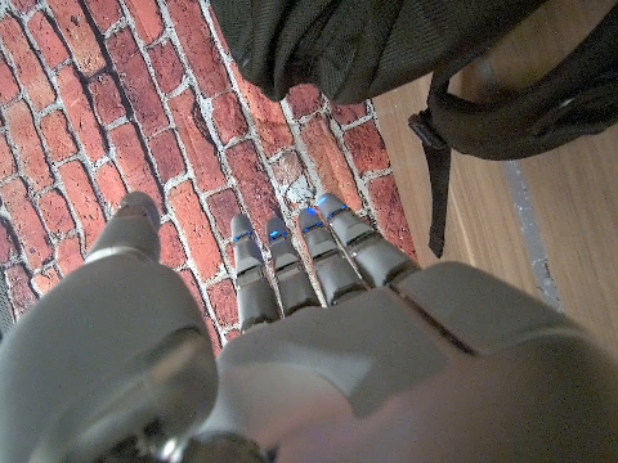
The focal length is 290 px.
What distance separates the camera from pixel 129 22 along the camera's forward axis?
497 mm

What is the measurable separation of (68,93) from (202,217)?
0.360 m

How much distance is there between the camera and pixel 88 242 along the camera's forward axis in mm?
522

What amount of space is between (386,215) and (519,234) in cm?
26.5

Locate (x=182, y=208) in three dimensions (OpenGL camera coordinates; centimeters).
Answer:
(-24.6, 4.0, -52.3)

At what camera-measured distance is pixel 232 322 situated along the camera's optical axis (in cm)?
53.7

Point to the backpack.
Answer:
(374,46)

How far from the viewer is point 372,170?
527mm

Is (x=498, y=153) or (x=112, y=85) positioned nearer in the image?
(x=498, y=153)

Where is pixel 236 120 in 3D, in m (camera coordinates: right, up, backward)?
(-0.137, 0.190, -0.520)

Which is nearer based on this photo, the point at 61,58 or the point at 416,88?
the point at 416,88

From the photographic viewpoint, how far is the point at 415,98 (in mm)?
371

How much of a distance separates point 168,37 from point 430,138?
50.4cm

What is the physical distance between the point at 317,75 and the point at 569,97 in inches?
5.10

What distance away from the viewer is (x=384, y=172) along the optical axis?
1.734 feet

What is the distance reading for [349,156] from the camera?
1.726ft

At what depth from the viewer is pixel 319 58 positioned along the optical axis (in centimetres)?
18.7

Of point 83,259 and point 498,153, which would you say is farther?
point 83,259
